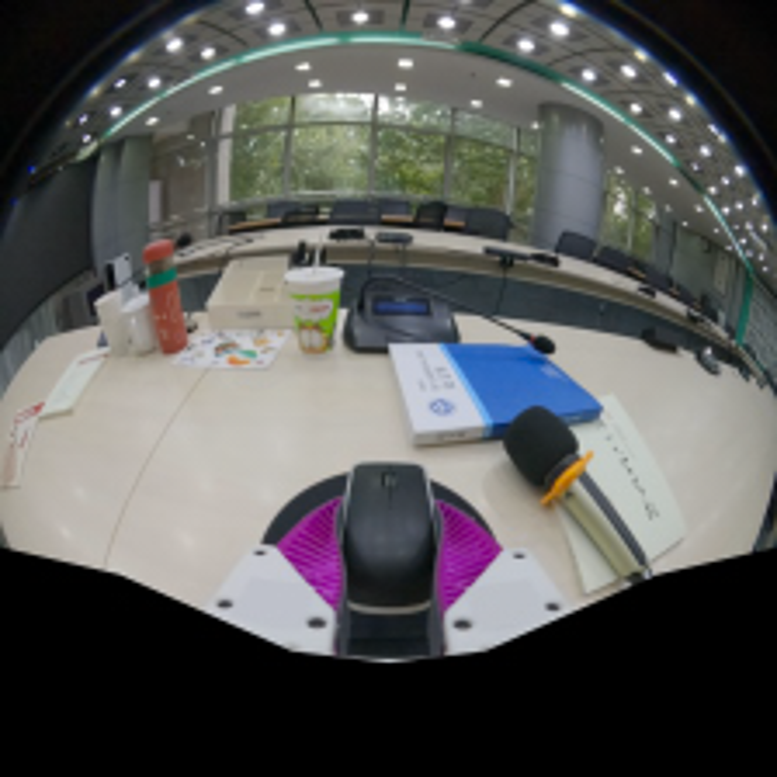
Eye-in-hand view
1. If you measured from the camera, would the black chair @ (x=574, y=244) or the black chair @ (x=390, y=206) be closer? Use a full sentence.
From the camera's viewpoint, the closer of the black chair @ (x=574, y=244) and the black chair @ (x=390, y=206) is the black chair @ (x=574, y=244).
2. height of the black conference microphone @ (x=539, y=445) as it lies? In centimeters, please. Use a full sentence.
The black conference microphone @ (x=539, y=445) stands 7.3cm high.
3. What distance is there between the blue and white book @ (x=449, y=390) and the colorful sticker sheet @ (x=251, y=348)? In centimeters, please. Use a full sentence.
The distance of the blue and white book @ (x=449, y=390) from the colorful sticker sheet @ (x=251, y=348) is about 35.3cm.
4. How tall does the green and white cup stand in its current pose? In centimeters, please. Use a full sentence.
As it sits, the green and white cup is 13.5cm tall.
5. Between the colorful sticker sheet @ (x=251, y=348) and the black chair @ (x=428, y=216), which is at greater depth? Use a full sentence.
Between the colorful sticker sheet @ (x=251, y=348) and the black chair @ (x=428, y=216), the one lying at greater depth is the black chair.
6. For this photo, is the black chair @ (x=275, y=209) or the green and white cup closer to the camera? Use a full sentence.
Of the black chair @ (x=275, y=209) and the green and white cup, nearest the camera position is the green and white cup.
